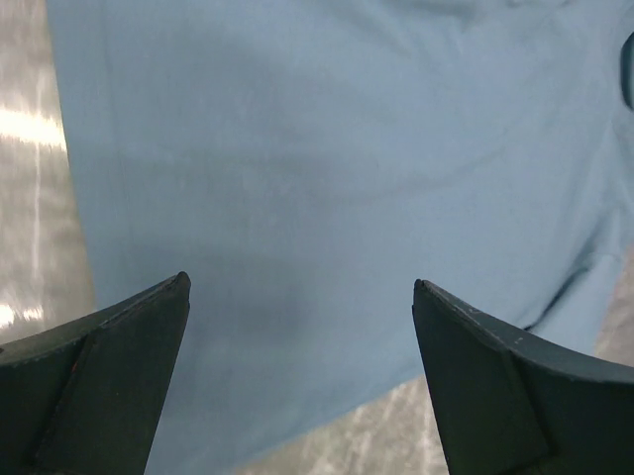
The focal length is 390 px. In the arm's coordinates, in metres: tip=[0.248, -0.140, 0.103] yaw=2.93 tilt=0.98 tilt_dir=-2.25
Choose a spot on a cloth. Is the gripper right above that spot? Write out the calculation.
Cloth: at (313, 155)
Where the gripper would land: (217, 262)
Gap right in the image ≈ 0.061 m
Gap up in the image ≈ 0.066 m
Image right, in the arm's axes = (cos(yaw), sin(yaw)) = (cos(2.93), sin(2.93)) = (-0.978, 0.210)
Image up, in the arm's axes = (-sin(yaw), cos(yaw)) = (-0.210, -0.978)
Move = gap right × image right + gap up × image up = 0.061 × (-0.978, 0.210) + 0.066 × (-0.210, -0.978) = (-0.074, -0.052) m
Target = tip + move = (0.248, -0.140) + (-0.074, -0.052) = (0.174, -0.192) m
Distance to move = √((-0.074)² + (-0.052)²) = 0.090 m
Lined up (within 0.02 m)? 0.090 ≥ 0.02, so no
